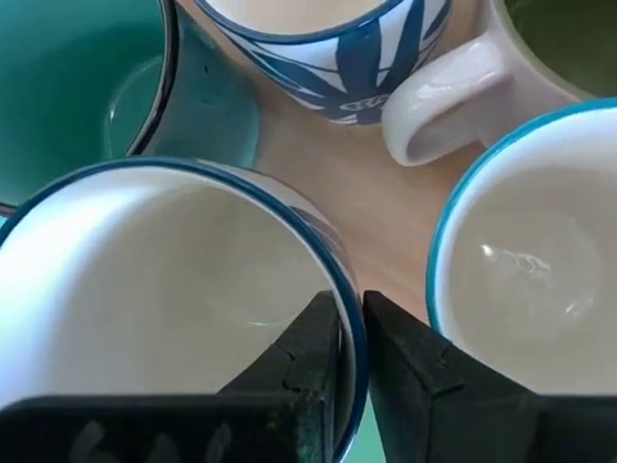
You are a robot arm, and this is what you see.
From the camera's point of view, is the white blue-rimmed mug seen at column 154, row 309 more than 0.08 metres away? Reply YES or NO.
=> YES
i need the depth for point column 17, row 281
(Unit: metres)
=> 0.109
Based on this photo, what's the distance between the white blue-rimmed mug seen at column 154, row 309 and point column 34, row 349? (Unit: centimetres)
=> 3.6
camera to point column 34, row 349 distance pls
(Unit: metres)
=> 0.115
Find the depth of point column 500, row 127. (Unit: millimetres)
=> 168
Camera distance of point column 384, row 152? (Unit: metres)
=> 0.209
